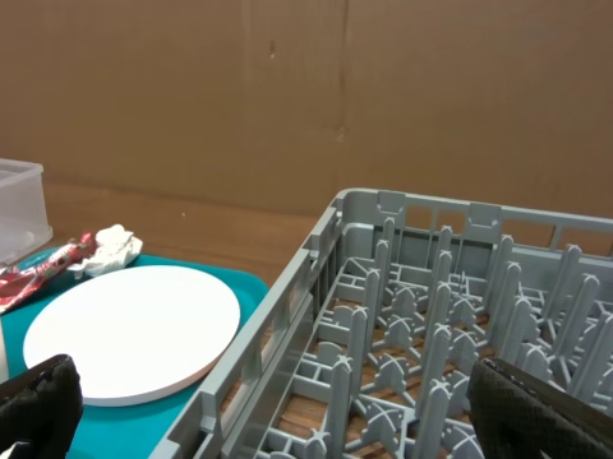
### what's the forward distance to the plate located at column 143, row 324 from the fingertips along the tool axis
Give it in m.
0.256

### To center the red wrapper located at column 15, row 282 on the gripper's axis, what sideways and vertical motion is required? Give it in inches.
10.6 left, then 6.2 down

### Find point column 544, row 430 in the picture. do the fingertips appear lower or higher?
higher

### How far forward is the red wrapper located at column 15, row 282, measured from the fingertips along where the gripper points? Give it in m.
0.290

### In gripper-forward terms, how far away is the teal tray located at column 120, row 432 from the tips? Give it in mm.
136

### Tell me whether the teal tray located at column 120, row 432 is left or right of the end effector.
left

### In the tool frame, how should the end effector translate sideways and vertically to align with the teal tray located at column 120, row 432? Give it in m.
0.112 left, then 0.187 down

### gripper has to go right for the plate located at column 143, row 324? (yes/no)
no

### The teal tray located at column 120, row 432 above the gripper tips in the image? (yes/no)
no

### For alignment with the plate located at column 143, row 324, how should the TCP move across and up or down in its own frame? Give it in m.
0.130 left, then 0.183 down

